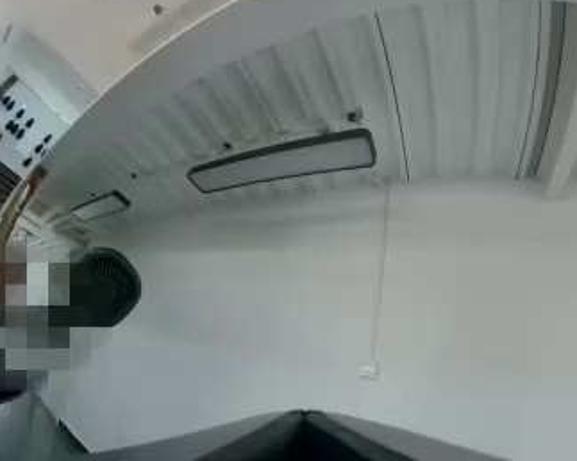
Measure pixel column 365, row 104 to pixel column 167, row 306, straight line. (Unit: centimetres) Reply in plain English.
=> A straight line from pixel column 365, row 104 to pixel column 167, row 306 would be 200.5 centimetres long.
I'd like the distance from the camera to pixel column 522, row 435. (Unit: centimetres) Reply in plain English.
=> The distance between the lens and pixel column 522, row 435 is 68.4 centimetres.
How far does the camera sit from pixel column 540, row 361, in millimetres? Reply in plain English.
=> Pixel column 540, row 361 has a depth from the camera of 812 millimetres.
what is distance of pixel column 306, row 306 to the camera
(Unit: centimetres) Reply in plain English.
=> In this image, the depth of pixel column 306, row 306 is roughly 150.7 centimetres.
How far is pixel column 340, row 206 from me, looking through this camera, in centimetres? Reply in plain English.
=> Pixel column 340, row 206 sits 181.1 centimetres from the camera.
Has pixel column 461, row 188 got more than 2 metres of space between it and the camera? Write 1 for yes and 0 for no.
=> 0
